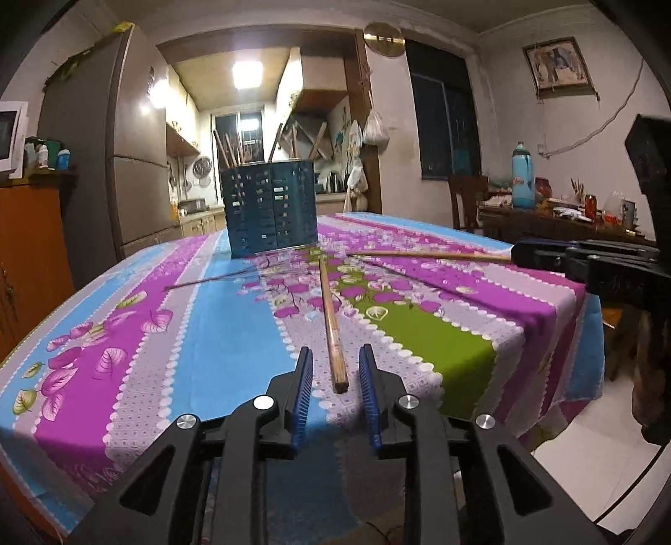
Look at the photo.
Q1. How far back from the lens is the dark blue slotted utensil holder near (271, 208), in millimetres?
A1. 365

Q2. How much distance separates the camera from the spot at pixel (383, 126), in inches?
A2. 57.4

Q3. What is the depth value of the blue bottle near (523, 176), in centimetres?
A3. 96.1

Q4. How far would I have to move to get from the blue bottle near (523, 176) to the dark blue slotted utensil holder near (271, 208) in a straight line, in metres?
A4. 1.284

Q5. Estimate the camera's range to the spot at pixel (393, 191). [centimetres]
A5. 165.9

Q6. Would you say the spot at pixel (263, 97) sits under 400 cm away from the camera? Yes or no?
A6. Yes.

